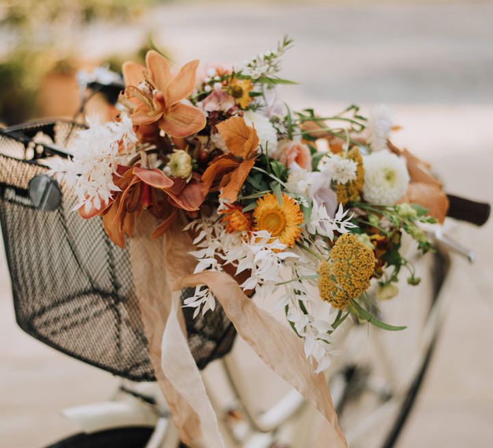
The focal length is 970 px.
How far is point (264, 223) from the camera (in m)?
1.047
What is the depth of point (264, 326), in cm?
105.2
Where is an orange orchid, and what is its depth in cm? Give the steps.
Location: (147, 199)
Edges: (84, 217), (203, 184)
Apparent span = √((203 - 84)² + (217 - 184)²) = 123 px
Actual span ≈ 13.5 cm
Distance from the camera = focal length · actual span / apparent span = 970 · 13.5 / 123 = 106.5 cm
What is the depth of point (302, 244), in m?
1.063
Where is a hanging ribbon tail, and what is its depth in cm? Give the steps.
Location: (161, 308)
Edges: (147, 214), (186, 443)
Apparent span = √((186 - 147)² + (443 - 214)²) = 232 px
Actual span ≈ 27.5 cm
Distance from the camera = focal length · actual span / apparent span = 970 · 27.5 / 232 = 115.0 cm
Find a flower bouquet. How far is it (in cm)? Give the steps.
Location: (249, 218)
Edges: (91, 119), (403, 327)
Apparent span = √((403 - 91)² + (327 - 119)²) = 375 px
Actual span ≈ 41.7 cm
Distance from the camera = focal length · actual span / apparent span = 970 · 41.7 / 375 = 107.9 cm
